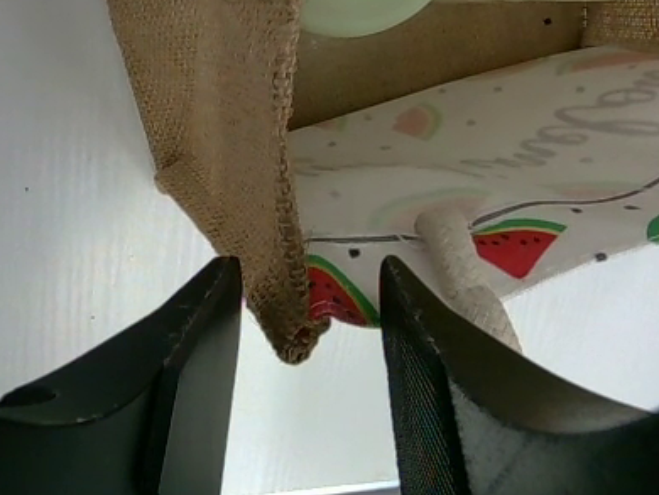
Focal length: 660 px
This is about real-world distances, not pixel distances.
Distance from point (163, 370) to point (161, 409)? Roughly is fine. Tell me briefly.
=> approx 1 centimeter
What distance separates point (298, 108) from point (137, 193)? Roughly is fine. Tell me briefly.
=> About 8 centimeters, straight-line.
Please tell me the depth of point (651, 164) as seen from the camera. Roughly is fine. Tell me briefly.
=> I'd estimate 20 centimeters.
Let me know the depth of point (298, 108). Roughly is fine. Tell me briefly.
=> Depth: 28 centimeters.
